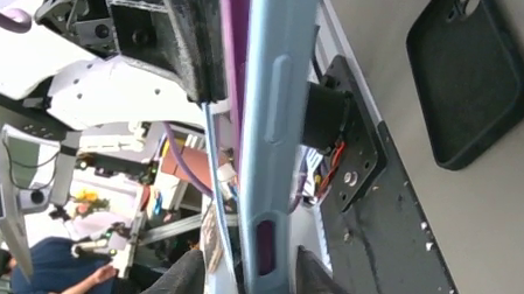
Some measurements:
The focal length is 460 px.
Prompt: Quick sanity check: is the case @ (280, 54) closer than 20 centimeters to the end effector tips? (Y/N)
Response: Y.

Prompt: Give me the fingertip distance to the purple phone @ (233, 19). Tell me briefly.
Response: Around 8.3 centimeters to the purple phone @ (233, 19).

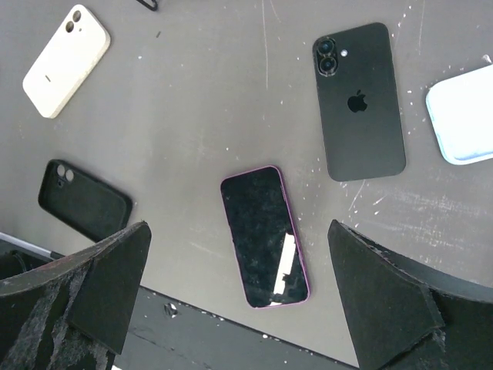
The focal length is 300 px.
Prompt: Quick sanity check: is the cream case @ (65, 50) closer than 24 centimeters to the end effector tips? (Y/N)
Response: N.

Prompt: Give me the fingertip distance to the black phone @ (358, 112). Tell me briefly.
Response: Around 20.5 centimeters to the black phone @ (358, 112).

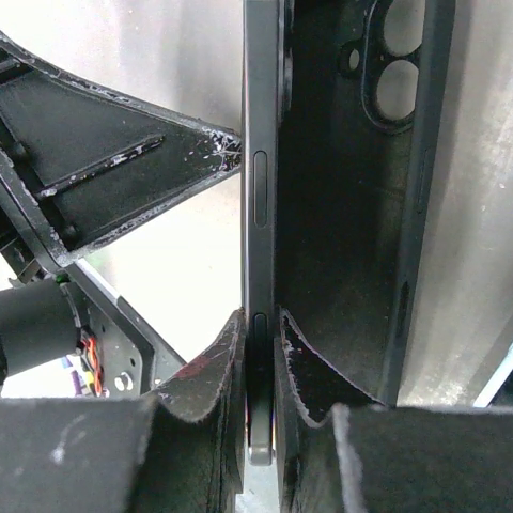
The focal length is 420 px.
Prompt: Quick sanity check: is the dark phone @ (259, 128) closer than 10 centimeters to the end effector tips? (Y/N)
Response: Y.

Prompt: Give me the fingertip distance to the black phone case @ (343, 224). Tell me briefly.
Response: Around 4.3 centimeters to the black phone case @ (343, 224).

